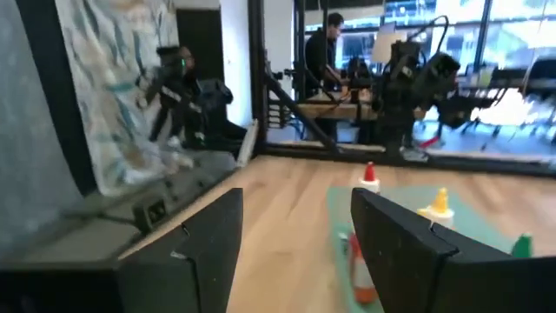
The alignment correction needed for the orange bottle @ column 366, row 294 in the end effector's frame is 85 millimeters to the right and 190 millimeters down.
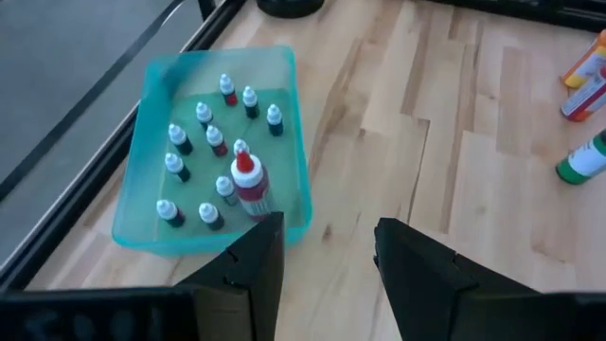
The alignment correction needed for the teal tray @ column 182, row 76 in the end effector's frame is 182 millimeters to the left and 38 millimeters up.
